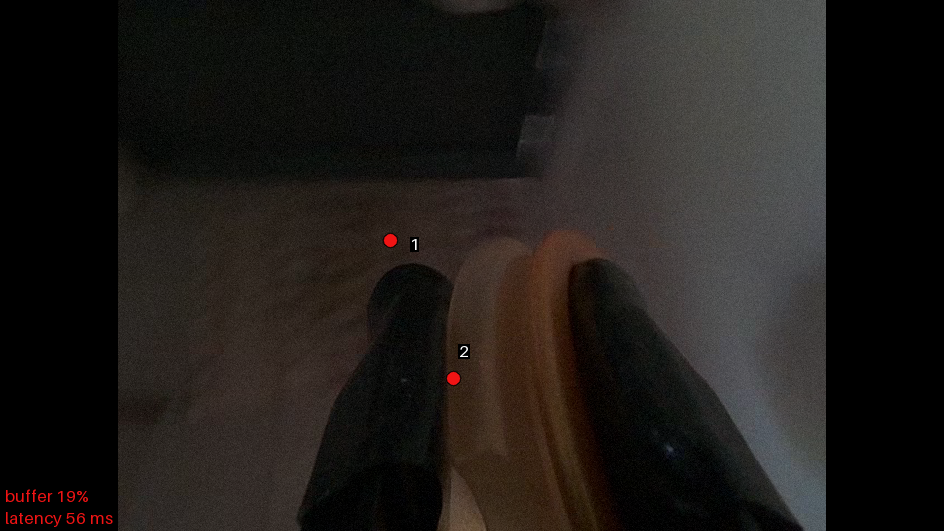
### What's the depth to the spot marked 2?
~7.1 cm

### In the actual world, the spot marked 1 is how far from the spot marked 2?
~88.4 cm

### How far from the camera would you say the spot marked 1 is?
~93.5 cm

